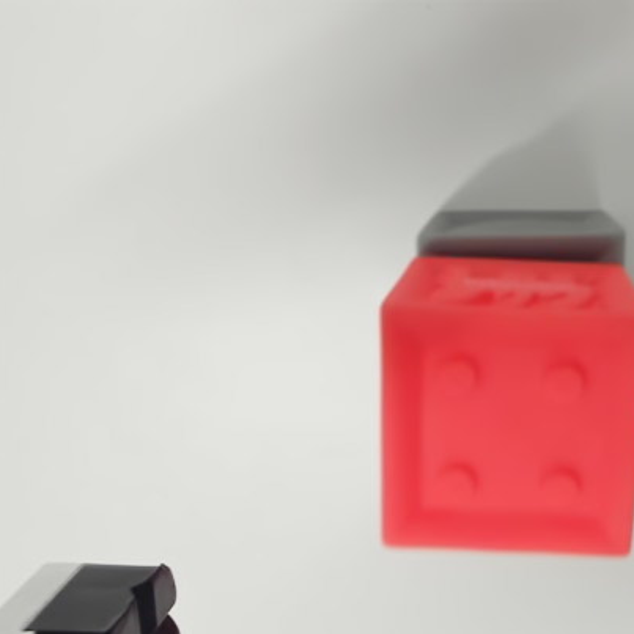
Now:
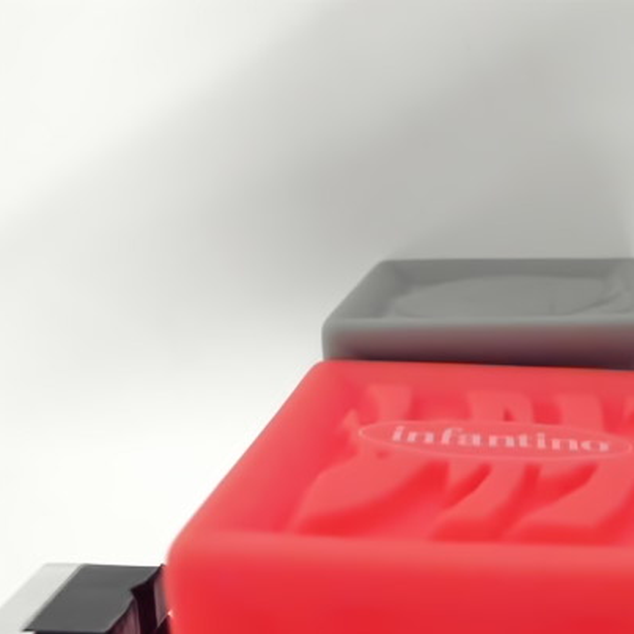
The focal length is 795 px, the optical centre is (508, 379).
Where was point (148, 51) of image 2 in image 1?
[293, 77]
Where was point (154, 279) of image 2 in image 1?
[290, 224]
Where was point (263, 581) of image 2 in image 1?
[422, 316]
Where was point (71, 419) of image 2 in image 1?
[230, 318]
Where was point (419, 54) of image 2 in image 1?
[464, 79]
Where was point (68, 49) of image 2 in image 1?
[242, 75]
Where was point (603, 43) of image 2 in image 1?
[579, 72]
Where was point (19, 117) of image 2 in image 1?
[208, 118]
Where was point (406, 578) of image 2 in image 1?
[482, 318]
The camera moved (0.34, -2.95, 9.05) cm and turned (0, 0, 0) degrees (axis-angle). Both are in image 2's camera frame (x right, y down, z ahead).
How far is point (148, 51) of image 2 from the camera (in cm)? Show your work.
Match in image 1: (293, 77)
Lens distortion: small
With the camera's turn undone = (293, 77) rotated by (0, 0, 0) degrees = (293, 77)
Disparity in x = 293 - 148 = 145 px
Pixels from centre = 293 - 508 = -215 px
Depth = (focal length * move right - pixels from centre * move ahead) / disparity = (795 * 0.34 - (-215) * 9.05) / 145 = (270.3 - (-1945.75)) / 145 = 2216.05 / 145 = 15.3 cm
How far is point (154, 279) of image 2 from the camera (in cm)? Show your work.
Match in image 1: (290, 224)
Lens distortion: small
With the camera's turn undone = (290, 224) rotated by (0, 0, 0) degrees = (290, 224)
Disparity in x = 290 - 154 = 136 px
Pixels from centre = 290 - 508 = -218 px
Depth = (focal length * move right - pixels from centre * move ahead) / disparity = (795 * 0.34 - (-218) * 9.05) / 136 = (270.3 - (-1972.9)) / 136 = 2243.2 / 136 = 16.5 cm
